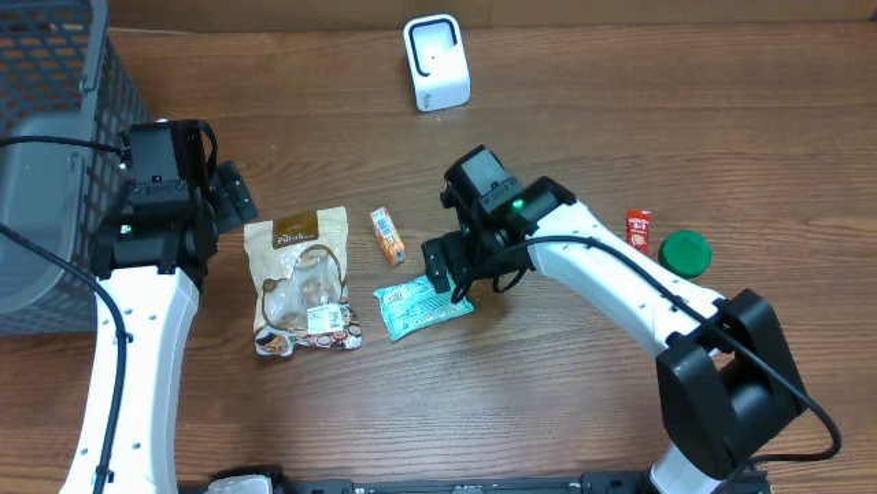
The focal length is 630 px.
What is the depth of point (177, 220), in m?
0.495
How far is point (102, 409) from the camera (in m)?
0.420
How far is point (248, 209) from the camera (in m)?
0.705
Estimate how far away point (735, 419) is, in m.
0.454
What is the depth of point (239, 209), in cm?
70.2
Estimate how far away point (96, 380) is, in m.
0.432
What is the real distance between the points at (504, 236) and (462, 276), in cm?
16.3
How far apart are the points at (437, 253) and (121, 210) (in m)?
0.357
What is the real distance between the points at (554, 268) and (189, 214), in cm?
32.2
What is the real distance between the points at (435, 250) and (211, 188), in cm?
27.0
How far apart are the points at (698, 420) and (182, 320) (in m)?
0.393
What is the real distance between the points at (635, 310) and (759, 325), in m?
0.088
